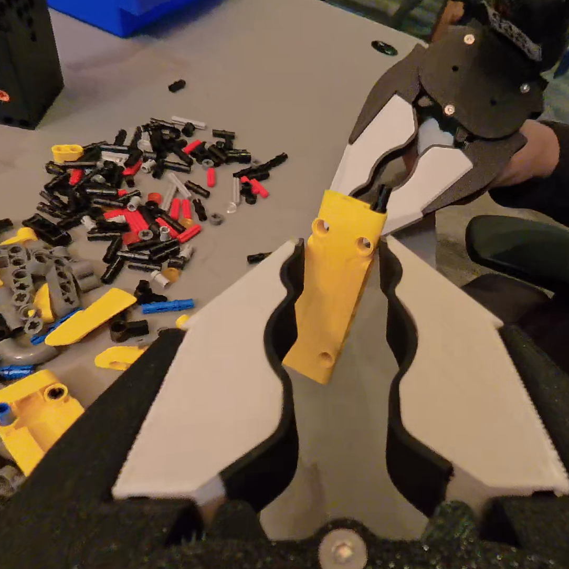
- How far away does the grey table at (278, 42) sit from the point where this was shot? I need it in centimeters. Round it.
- 44 cm from the camera.
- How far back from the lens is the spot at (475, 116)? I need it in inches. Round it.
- Its depth is about 9 in.
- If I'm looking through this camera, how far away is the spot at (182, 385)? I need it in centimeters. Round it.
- Roughly 8 cm from the viewpoint.
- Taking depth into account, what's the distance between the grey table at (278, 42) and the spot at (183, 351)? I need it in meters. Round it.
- About 0.44 m, straight-line.
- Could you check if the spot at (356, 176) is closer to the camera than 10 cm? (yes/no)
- No.
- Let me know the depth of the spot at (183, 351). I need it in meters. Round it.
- Around 0.09 m.
